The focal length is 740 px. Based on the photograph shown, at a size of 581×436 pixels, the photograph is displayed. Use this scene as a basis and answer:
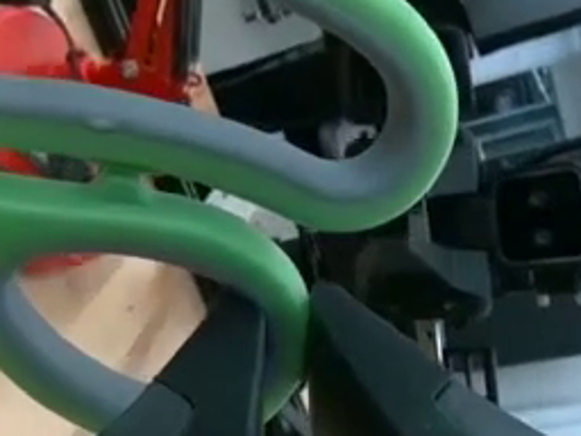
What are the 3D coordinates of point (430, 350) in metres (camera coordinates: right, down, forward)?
(0.064, 0.062, 0.356)

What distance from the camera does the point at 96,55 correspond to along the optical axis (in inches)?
19.51

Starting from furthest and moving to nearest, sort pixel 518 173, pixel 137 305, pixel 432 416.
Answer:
pixel 137 305
pixel 518 173
pixel 432 416

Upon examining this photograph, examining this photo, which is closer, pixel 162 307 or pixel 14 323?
pixel 14 323

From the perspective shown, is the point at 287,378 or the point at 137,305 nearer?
the point at 287,378

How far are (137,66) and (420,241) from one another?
17.0 centimetres

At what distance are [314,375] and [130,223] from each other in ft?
0.10

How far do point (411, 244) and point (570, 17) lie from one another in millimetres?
550

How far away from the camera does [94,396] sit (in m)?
0.10

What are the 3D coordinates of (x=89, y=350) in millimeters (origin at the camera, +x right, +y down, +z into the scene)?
(-116, 76, 416)

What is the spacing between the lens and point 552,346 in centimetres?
368.2

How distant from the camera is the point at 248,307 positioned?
0.10m

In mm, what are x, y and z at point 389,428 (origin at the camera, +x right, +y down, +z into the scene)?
(8, 18, 67)

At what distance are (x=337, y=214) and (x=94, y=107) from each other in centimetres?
3.4

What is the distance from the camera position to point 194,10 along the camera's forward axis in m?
0.36

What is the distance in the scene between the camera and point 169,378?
75 mm

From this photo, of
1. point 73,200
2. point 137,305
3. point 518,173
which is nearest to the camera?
point 73,200

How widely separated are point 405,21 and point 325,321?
0.04 meters

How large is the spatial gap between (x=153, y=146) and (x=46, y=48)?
12.67 inches

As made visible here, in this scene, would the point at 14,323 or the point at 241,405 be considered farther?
the point at 14,323

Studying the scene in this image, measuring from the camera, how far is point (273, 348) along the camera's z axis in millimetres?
94

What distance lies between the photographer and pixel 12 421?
1.120 ft

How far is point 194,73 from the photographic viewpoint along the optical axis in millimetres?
385
